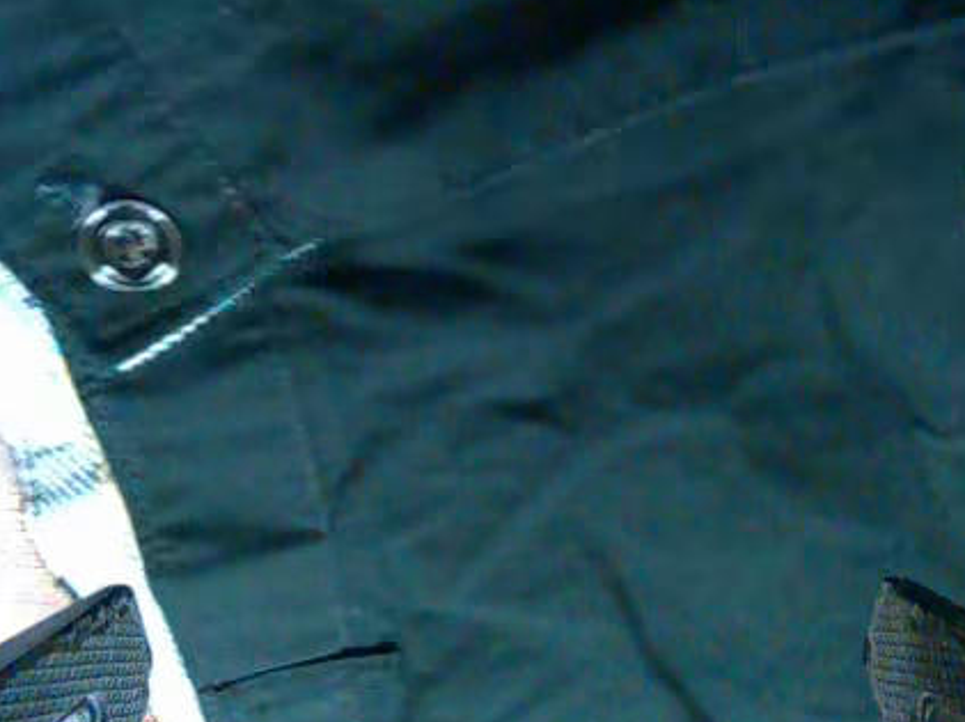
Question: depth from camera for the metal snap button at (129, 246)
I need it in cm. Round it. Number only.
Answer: 14

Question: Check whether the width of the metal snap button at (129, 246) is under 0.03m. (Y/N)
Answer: Y

